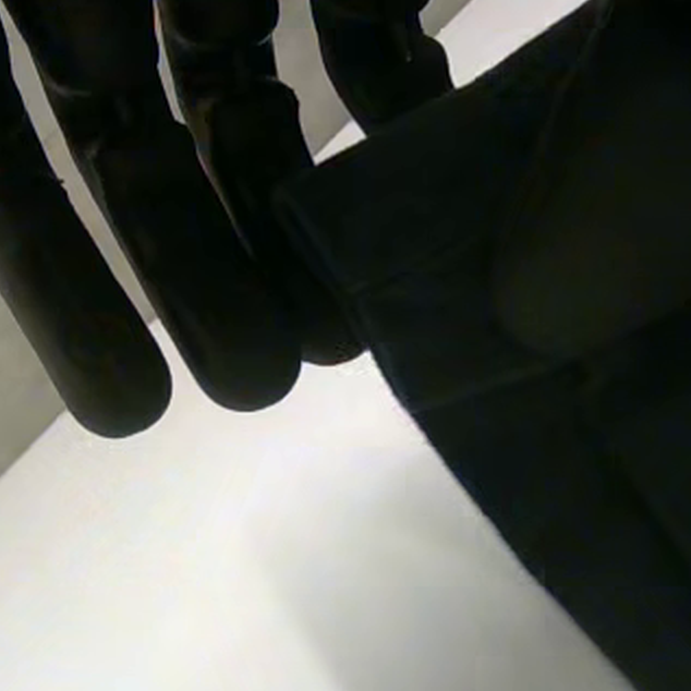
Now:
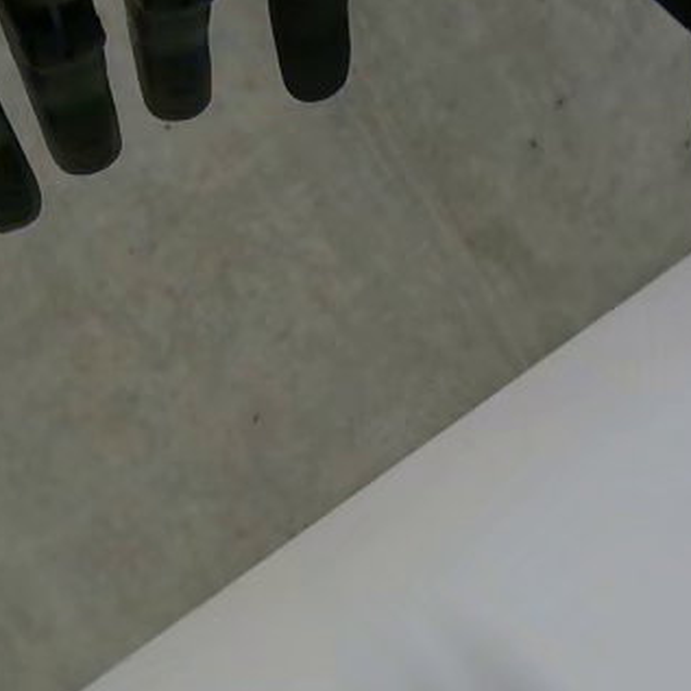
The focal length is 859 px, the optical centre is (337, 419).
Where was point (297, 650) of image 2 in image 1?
[134, 473]
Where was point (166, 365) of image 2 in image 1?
out of view
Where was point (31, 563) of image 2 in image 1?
out of view
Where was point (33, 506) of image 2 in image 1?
out of view
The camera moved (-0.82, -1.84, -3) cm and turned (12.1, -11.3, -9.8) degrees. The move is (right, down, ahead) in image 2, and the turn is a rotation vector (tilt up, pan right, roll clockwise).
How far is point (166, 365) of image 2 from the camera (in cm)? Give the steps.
Same point in image 1: out of view, so can't triangulate
Depth by eye: about 66.2 cm
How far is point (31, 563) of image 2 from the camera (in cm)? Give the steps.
Same point in image 1: out of view, so can't triangulate
Depth by eye: about 67.3 cm
